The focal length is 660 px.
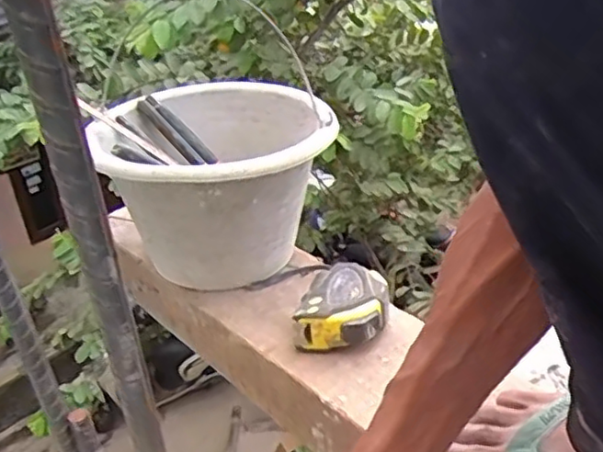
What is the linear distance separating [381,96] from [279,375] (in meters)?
1.990

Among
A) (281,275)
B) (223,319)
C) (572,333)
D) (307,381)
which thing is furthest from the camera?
(281,275)

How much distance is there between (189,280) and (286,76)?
2059 mm

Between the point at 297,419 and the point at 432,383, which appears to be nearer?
the point at 432,383

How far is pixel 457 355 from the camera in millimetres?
404

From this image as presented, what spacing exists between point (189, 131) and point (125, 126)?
0.076m

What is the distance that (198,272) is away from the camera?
65.9 centimetres

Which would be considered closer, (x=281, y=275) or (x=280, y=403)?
(x=280, y=403)

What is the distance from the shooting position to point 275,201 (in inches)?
25.07

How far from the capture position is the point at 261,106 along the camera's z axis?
768 millimetres

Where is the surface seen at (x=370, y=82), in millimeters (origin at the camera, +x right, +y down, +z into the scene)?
(274, -571, 2620)

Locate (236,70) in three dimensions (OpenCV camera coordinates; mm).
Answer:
(-279, -667, 2807)

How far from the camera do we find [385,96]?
2.517 meters

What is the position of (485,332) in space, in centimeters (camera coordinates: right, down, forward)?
(11.2, 6.5, 40.4)

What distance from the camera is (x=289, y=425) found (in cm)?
62.8

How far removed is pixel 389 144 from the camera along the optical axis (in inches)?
107.10

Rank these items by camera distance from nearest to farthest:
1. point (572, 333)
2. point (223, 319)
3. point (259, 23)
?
point (572, 333) < point (223, 319) < point (259, 23)

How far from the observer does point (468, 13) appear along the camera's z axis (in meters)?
0.199

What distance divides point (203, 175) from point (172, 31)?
1.808 metres

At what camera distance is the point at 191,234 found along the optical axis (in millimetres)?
625

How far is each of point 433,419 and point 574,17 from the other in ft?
0.951

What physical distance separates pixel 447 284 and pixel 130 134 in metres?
0.400

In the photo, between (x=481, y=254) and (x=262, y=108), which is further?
(x=262, y=108)
